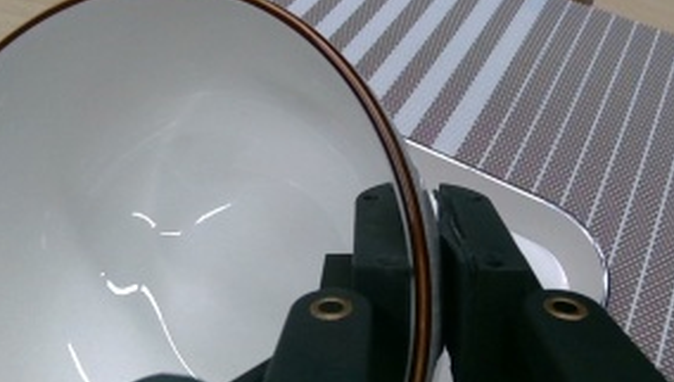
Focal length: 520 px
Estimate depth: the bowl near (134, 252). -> Approximately 12.5 centimeters.
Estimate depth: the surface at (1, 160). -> Approximately 10.7 centimeters.
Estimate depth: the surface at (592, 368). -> Approximately 5.2 centimeters.
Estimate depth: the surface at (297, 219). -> Approximately 11.6 centimeters.
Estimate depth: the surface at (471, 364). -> Approximately 6.7 centimeters.
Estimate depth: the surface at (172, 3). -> Approximately 8.8 centimeters.
